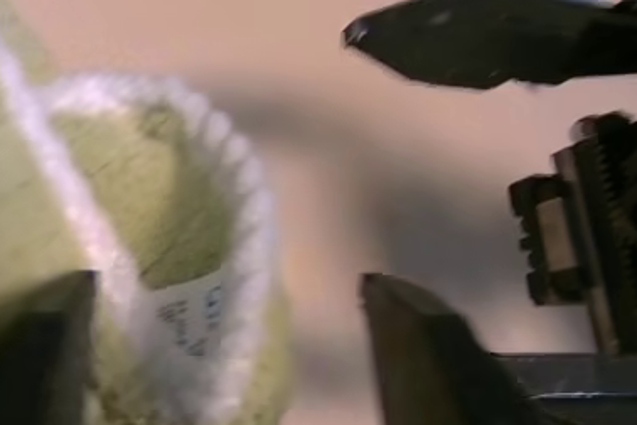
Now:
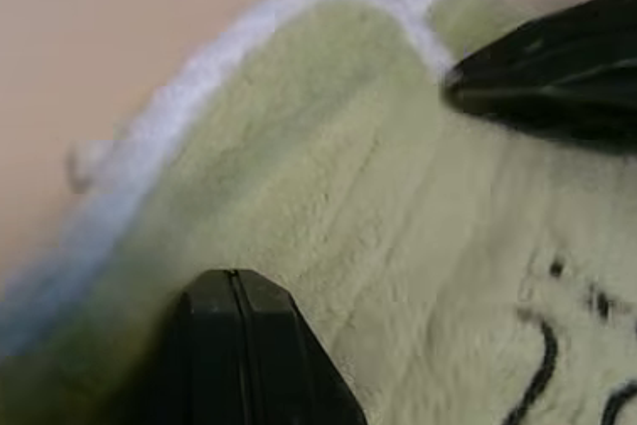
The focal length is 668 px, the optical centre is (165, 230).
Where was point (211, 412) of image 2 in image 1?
on the gripper
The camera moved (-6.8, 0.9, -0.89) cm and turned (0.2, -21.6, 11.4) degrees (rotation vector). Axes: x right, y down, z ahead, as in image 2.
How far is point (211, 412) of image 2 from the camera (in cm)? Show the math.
Match in image 1: it moves with the camera, so can't triangulate
Estimated depth ~ 8.0 cm
